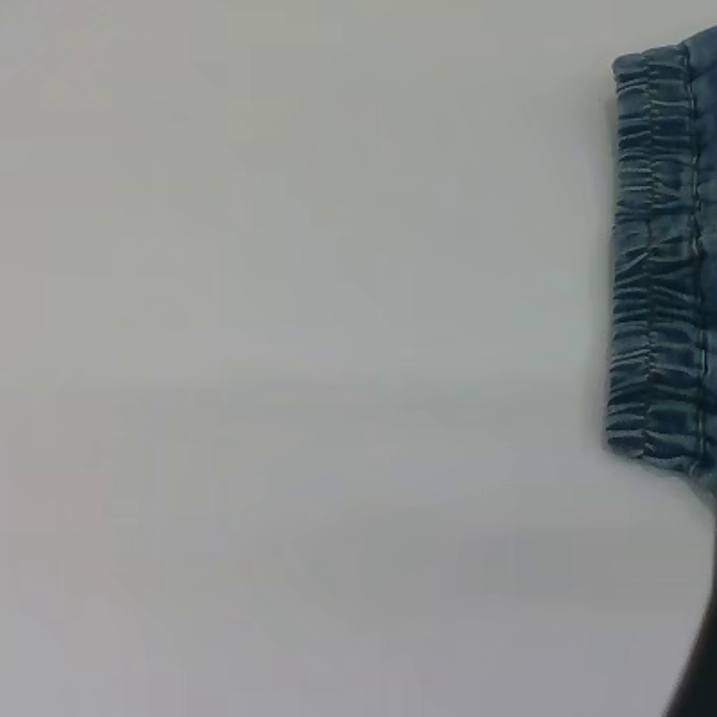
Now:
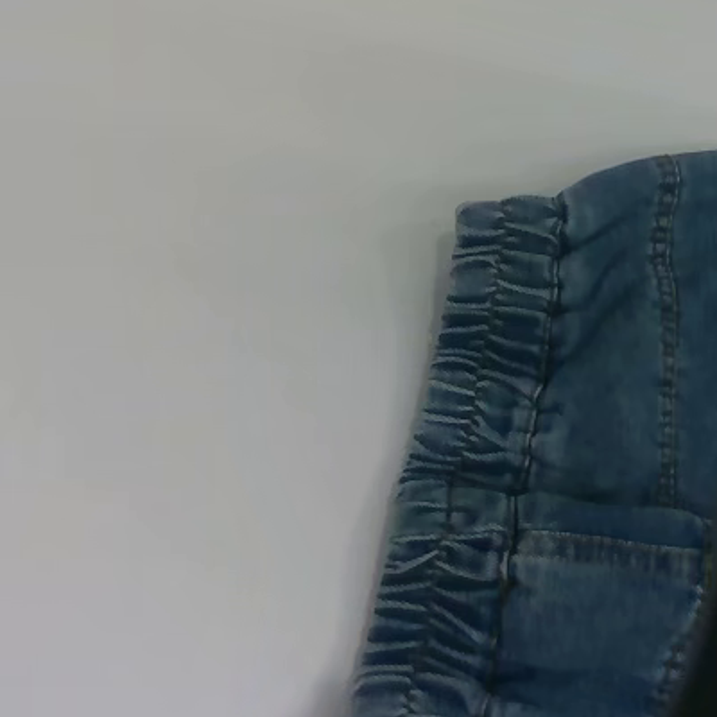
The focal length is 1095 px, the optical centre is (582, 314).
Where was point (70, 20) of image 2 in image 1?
[337, 25]
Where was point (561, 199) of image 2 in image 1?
[684, 44]
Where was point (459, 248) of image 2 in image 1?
[619, 83]
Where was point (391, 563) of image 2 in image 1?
[618, 267]
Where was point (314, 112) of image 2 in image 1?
[503, 46]
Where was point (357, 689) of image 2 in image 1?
[614, 337]
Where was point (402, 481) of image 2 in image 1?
[614, 228]
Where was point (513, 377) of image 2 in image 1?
[675, 155]
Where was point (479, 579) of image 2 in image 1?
[680, 260]
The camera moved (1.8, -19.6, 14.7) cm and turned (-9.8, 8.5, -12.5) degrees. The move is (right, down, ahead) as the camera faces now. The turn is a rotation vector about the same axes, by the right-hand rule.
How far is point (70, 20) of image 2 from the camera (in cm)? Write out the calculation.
Match in image 1: (337, 25)
Lens distortion: too large to triangulate
Depth ≈ 43.3 cm
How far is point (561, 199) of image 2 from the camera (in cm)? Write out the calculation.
Match in image 1: (684, 44)
Lens distortion: small
Corrected for the turn = (684, 44) rotated by (9.8, -8.5, 12.5) degrees = (603, -149)
Parallax in y = -149 − 199 = -348 px
Pixels from centre = -149 − 314 = -463 px
Depth = (focal length × move down − pixels from centre × move ahead) ÷ parallax = (1095 × (-19.6) − (-463) × 14.7) ÷ (-348) = (-21462 − (-6806.1)) ÷ (-348) = -14655.9 ÷ (-348) = 42.1 cm
